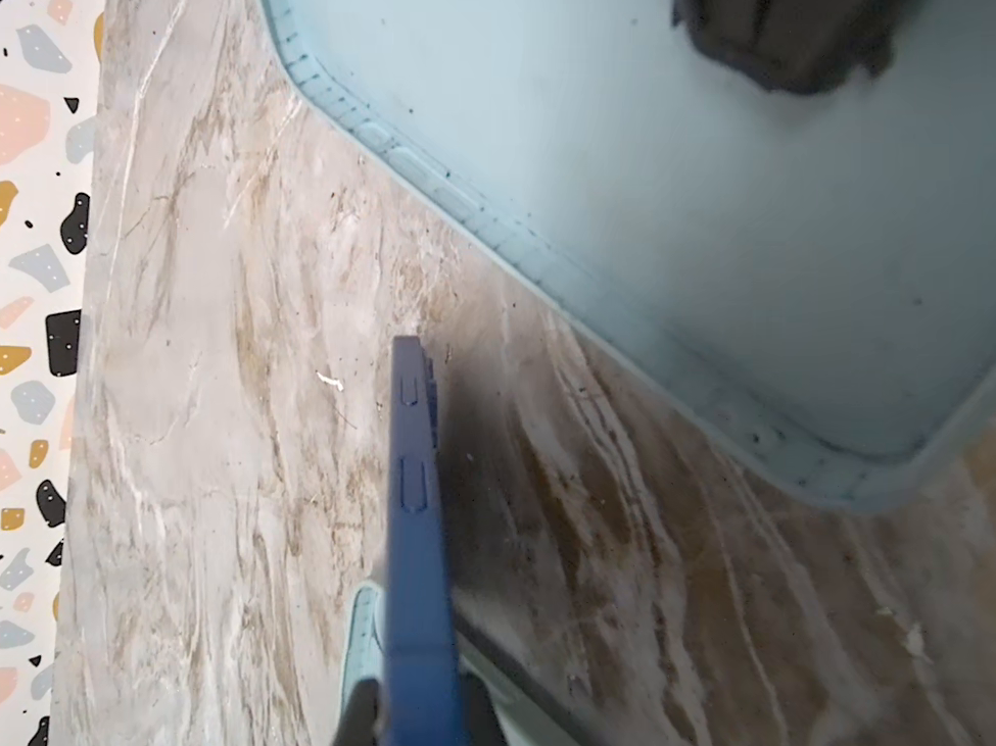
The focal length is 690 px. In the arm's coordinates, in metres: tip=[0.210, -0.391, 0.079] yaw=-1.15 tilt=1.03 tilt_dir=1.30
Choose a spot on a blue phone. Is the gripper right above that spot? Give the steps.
Blue phone: pixel (417, 513)
Where the gripper would land: (684, 628)
Gap right in the picture ≈ 0.000 m
Gap up in the picture ≈ 0.026 m
Picture right, in the arm's axes = (cos(yaw), sin(yaw)) = (cos(-1.15), sin(-1.15)) = (0.408, -0.913)
Picture up, in the arm's axes = (-sin(yaw), cos(yaw)) = (0.913, 0.408)
Move = gap right · picture right + gap up · picture up = 0.000 · (0.408, -0.913) + 0.026 · (0.913, 0.408) = (0.024, 0.011) m
New position = tip + move = (0.210, -0.391) + (0.024, 0.011) = (0.234, -0.380) m
Length of the move = √(0.024² + 0.011²) = 0.026 m
Lined up (within 0.02 m)? 0.026 ≥ 0.02, so no
